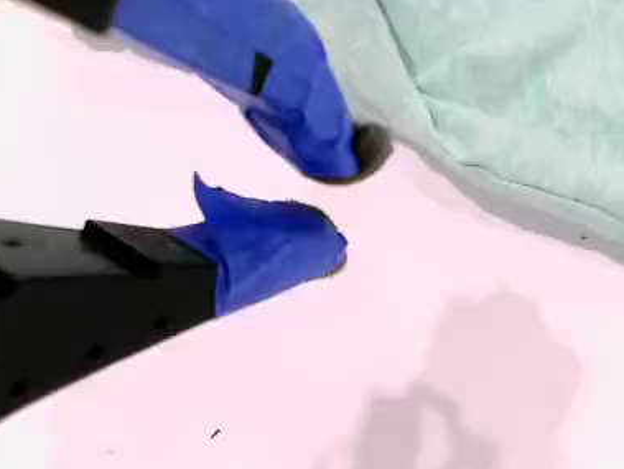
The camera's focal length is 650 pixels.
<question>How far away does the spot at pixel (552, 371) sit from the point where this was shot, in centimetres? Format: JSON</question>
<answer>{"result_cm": 16.1}</answer>
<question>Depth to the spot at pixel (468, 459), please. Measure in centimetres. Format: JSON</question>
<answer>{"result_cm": 17.2}</answer>
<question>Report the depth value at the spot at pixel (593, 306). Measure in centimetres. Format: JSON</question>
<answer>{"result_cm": 15.6}</answer>
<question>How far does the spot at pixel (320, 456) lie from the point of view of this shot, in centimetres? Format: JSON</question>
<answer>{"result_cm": 19.9}</answer>
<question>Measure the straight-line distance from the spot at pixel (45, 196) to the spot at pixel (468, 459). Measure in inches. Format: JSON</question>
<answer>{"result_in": 7.8}</answer>
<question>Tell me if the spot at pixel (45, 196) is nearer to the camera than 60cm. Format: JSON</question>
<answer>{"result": true}</answer>
